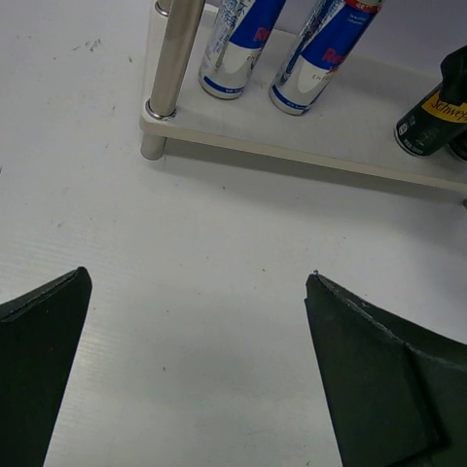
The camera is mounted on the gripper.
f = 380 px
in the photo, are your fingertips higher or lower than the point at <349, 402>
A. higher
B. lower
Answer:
A.
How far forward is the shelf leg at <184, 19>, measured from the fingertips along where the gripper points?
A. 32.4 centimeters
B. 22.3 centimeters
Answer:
B.
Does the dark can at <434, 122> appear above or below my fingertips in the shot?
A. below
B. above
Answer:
B.
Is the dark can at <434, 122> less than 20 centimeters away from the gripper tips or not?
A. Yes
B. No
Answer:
B.
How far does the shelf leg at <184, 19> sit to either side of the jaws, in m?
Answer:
0.018 meters left
